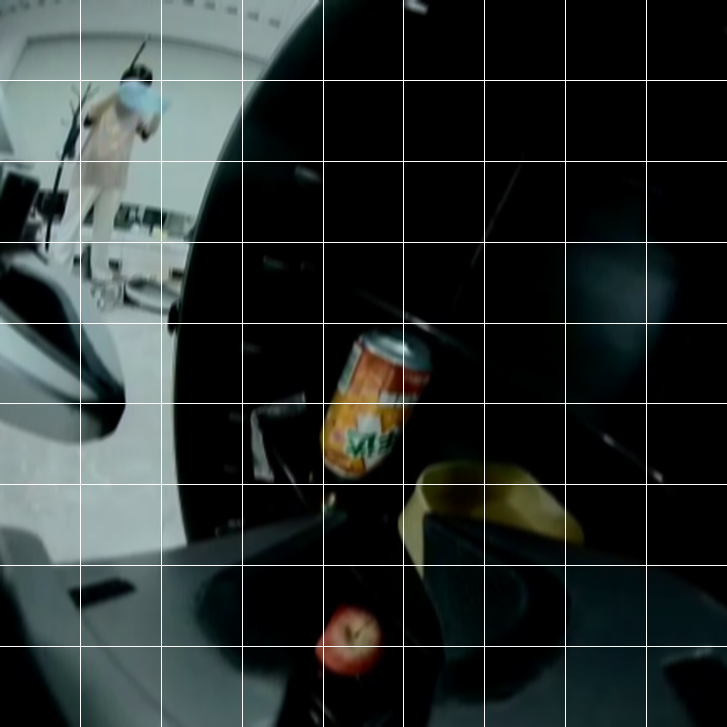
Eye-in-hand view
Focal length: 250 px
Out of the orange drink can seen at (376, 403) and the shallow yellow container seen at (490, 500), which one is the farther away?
The shallow yellow container
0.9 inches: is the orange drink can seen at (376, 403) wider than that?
Yep
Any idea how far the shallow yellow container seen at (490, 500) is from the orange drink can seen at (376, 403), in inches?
6.4 inches
